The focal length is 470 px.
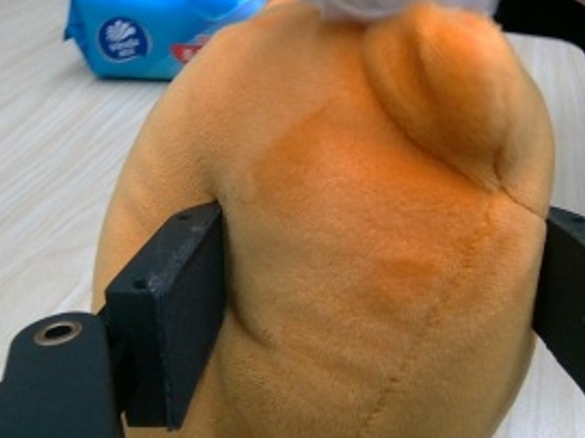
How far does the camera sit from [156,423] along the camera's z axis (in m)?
0.071

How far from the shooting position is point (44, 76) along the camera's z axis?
1.123 feet

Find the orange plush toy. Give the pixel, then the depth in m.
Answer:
(350, 225), 0.075 m

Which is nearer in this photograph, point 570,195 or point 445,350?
point 445,350

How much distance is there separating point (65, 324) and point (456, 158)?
6.3cm

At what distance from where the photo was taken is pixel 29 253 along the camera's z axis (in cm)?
21.9

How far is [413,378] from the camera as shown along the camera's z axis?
0.243ft

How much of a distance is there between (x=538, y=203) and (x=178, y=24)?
27.5 centimetres

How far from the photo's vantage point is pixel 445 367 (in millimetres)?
74

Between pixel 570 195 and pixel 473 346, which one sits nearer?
pixel 473 346

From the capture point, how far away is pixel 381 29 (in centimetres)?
7.8

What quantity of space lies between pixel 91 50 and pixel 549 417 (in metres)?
0.326

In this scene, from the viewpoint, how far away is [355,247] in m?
0.075

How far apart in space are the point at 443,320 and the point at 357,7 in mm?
56

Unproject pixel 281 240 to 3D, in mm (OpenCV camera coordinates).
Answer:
(-2, 4, 80)

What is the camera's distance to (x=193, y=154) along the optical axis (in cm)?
9.3

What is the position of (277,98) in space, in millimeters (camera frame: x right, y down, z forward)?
(-3, -22, 85)

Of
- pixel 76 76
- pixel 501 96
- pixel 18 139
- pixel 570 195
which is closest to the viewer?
pixel 501 96
